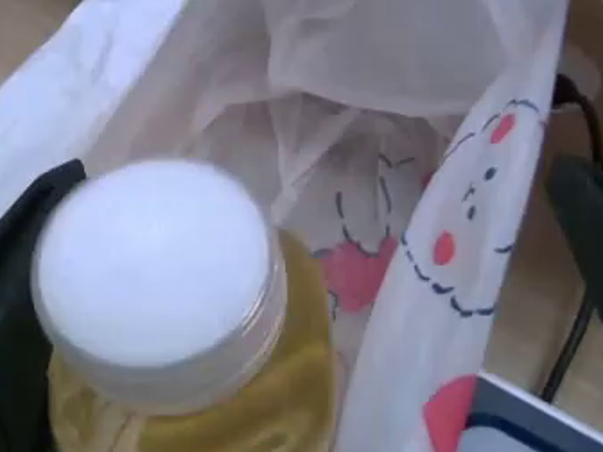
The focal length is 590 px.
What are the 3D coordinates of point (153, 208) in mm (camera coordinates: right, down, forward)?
(-25, -3, 96)

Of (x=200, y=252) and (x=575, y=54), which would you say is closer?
(x=200, y=252)

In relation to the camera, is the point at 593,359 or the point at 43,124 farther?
the point at 593,359

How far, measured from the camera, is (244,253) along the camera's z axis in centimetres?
9.4

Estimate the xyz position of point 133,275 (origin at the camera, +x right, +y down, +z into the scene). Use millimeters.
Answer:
(-26, 8, 90)

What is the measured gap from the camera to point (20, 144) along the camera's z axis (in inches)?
6.30

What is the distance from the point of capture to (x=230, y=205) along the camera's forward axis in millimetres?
98

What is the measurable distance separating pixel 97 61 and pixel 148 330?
0.383ft

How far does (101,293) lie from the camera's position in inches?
3.47

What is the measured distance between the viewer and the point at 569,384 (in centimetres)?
26.6

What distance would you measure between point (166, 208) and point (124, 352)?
0.02 metres

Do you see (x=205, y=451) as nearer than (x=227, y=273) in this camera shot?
No

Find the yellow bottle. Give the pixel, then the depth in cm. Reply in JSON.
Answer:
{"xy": [173, 352], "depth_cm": 8.7}

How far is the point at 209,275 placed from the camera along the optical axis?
0.09 m

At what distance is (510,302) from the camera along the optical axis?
0.925 feet

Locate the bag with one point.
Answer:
[343, 83]

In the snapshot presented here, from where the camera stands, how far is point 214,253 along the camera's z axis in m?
0.09

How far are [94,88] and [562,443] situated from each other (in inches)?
7.31
